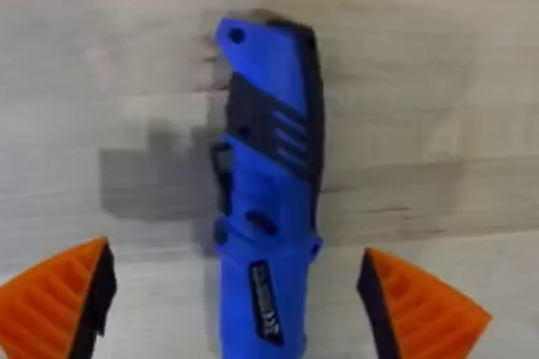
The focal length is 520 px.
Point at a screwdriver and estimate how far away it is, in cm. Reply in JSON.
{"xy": [263, 240], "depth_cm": 25.6}
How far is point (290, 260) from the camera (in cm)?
26.1
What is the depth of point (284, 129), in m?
0.24
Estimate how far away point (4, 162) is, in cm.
27.4
